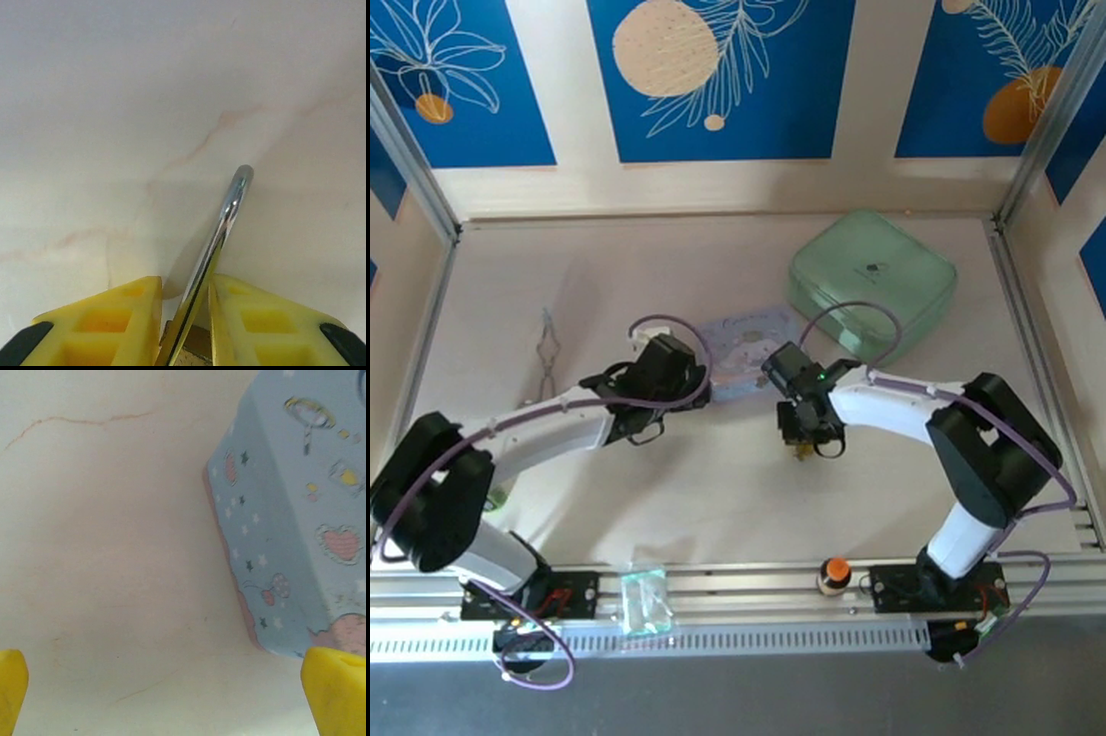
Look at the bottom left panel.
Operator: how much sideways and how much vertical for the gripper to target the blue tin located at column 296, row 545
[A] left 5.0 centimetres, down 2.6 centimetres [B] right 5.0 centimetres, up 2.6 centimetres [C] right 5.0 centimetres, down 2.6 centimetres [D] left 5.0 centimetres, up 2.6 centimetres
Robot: [B] right 5.0 centimetres, up 2.6 centimetres
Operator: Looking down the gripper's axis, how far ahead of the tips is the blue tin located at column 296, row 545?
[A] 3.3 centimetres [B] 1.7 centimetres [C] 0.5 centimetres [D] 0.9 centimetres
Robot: [A] 3.3 centimetres
